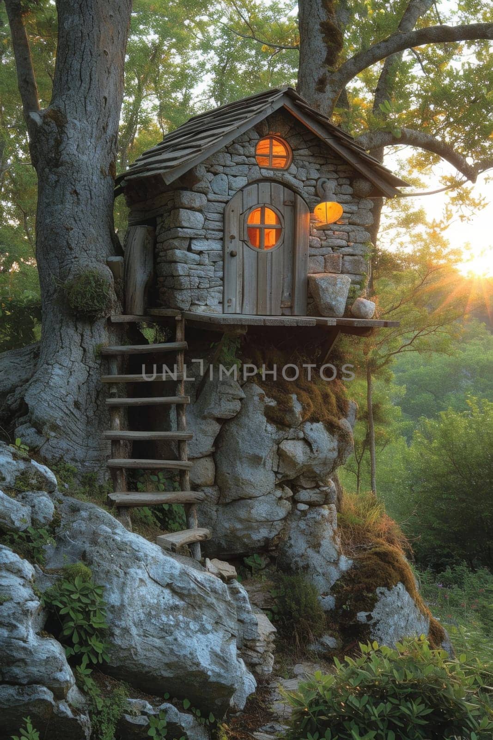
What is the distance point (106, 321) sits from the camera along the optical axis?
27.8 ft

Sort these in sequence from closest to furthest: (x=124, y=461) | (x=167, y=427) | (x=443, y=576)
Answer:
(x=124, y=461)
(x=167, y=427)
(x=443, y=576)

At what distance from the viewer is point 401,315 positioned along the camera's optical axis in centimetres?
1298

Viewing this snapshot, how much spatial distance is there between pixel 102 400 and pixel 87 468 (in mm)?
889

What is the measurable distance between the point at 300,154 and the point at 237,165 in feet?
3.08

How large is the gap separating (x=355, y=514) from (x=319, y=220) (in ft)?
15.0

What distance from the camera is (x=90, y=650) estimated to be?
5.22m

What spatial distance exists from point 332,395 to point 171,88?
14773mm

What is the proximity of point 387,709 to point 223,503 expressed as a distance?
5.11 metres

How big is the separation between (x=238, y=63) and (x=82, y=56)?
1367 centimetres

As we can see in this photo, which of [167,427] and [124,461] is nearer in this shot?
[124,461]

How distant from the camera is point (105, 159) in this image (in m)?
8.98

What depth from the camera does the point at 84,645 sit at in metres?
5.19

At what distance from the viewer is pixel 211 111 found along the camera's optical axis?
9562 mm

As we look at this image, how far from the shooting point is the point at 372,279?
504 inches

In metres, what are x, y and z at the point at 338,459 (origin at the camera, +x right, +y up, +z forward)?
(1.32, -1.28, 9.13)

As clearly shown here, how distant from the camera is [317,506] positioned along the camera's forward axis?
911 centimetres

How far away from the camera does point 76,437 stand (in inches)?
313

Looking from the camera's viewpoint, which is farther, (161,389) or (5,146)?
(5,146)

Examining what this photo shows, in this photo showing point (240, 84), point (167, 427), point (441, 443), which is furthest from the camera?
point (240, 84)

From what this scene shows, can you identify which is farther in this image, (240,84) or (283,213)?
(240,84)

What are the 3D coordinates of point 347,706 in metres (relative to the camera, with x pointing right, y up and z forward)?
(0.62, -2.06, 3.92)

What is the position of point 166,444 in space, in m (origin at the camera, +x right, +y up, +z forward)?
(-1.11, -1.02, 8.81)
